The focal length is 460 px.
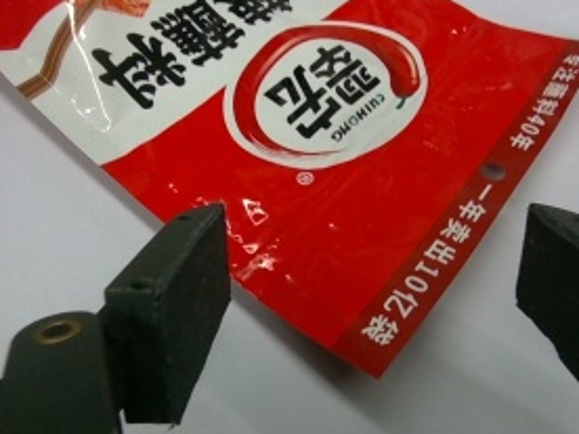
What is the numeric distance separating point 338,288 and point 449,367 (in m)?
0.04

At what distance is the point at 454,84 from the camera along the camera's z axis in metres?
0.17

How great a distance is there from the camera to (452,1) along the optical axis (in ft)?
0.64

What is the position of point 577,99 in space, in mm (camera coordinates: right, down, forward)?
(116, -47, 170)

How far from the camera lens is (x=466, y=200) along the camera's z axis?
0.442 feet

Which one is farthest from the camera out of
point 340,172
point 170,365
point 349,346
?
point 340,172

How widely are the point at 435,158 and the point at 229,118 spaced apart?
71mm

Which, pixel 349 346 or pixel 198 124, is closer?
pixel 349 346

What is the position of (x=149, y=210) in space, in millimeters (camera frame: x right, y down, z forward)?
(-41, -2, 139)

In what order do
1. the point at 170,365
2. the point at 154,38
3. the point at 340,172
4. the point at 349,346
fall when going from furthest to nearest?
1. the point at 154,38
2. the point at 340,172
3. the point at 349,346
4. the point at 170,365

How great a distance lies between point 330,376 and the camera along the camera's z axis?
0.12 meters

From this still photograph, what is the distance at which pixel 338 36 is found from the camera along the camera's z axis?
7.09 inches

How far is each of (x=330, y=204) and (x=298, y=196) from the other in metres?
0.01

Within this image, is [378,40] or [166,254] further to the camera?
[378,40]

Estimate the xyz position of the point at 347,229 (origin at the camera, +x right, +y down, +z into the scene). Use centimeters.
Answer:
(1.7, 0.4, 13.3)

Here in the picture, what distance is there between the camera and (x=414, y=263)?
0.12 metres

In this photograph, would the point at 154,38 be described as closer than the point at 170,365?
No

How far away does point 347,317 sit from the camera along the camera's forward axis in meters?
0.11

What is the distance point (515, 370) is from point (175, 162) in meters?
0.12

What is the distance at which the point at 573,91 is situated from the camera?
6.04 inches

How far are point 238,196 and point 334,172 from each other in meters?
0.03

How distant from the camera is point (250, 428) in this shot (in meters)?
0.11

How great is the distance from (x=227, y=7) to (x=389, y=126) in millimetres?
83
